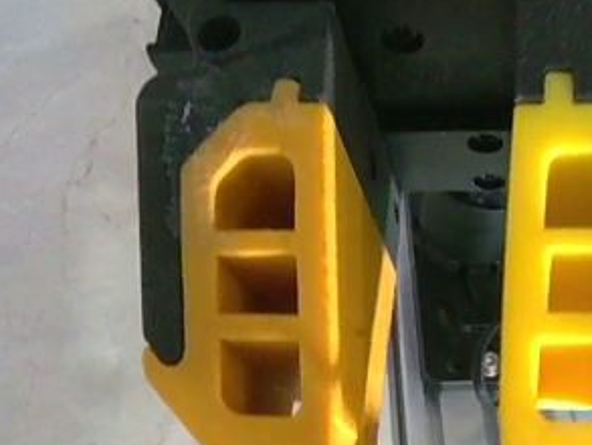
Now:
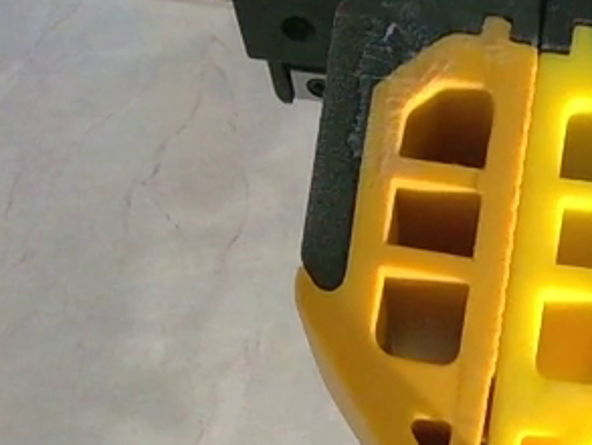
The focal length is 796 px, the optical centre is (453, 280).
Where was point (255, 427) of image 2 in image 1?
hidden
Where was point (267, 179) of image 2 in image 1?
hidden
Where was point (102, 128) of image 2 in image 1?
[27, 128]
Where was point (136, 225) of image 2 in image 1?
[74, 229]
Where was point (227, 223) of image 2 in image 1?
hidden
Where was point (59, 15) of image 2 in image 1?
out of view
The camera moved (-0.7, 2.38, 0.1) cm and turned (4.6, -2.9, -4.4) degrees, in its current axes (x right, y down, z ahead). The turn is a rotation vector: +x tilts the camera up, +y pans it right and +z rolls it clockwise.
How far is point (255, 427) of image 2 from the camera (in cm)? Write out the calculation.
Same point in image 1: hidden, so can't triangulate
Depth by eye ≈ 39.1 cm
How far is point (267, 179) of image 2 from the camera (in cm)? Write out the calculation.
Same point in image 1: hidden, so can't triangulate
Depth by eye ≈ 49.8 cm
